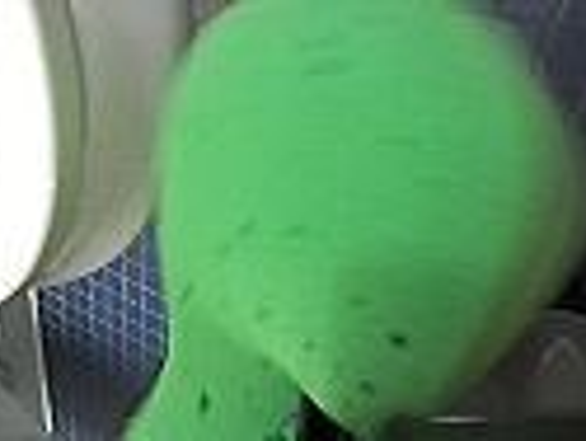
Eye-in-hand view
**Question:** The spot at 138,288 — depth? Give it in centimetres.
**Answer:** The depth is 84.3 centimetres.

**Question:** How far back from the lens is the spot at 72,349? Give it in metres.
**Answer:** I'd estimate 1.041 metres.

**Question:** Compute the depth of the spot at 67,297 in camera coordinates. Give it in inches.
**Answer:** Roughly 38.1 inches from the viewpoint.

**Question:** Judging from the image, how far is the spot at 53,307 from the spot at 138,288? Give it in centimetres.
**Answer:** Around 34.2 centimetres, point to point.

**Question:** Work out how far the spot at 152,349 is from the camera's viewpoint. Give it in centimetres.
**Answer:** 89.8 centimetres.

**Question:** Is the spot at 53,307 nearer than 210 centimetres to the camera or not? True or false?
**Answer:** True.

